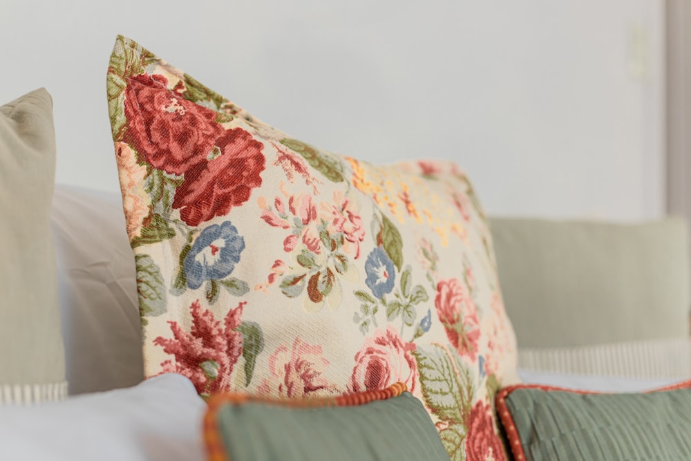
- the depth at the white pillow @ (96, 290)?
1. 1.46 m
2. 1.03 m
3. 2.06 m
4. 2.92 m
- 1.
